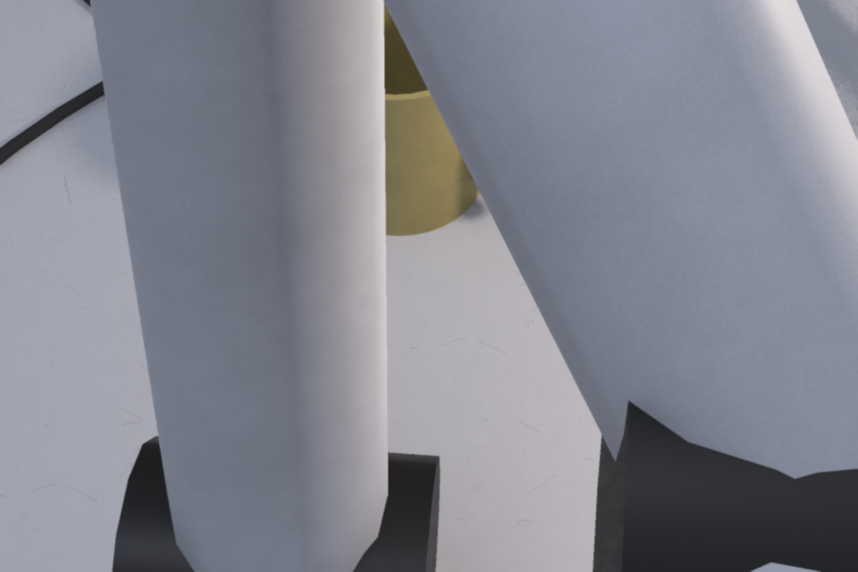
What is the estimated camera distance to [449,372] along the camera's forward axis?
68.9 cm

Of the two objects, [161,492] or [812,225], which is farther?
[161,492]

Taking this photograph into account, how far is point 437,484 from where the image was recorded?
53.3 cm

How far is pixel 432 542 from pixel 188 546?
8.1cm

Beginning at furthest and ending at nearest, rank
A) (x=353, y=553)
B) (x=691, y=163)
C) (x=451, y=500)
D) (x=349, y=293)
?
1. (x=451, y=500)
2. (x=353, y=553)
3. (x=349, y=293)
4. (x=691, y=163)

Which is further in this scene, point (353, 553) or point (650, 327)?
point (353, 553)

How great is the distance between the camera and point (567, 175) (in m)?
0.275

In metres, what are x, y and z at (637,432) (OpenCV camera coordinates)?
(0.037, 0.026, 0.290)

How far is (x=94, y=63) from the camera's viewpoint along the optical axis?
79.1cm

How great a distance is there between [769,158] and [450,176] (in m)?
0.438

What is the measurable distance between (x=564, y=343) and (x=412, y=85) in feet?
1.543

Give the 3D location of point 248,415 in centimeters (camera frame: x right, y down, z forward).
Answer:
(-4.6, 3.3, 42.4)

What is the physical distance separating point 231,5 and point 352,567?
205 millimetres

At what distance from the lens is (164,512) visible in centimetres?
49.6

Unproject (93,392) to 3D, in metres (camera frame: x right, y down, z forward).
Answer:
(-0.139, 0.044, 0.683)

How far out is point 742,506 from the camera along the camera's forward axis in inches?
11.19

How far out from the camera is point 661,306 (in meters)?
0.279

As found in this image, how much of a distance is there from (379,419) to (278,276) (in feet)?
0.274

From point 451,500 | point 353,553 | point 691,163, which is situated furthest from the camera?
point 451,500

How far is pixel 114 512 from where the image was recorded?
65.1 centimetres

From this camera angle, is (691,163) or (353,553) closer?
(691,163)

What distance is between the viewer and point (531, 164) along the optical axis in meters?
0.279

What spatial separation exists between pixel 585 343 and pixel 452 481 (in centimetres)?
37.2
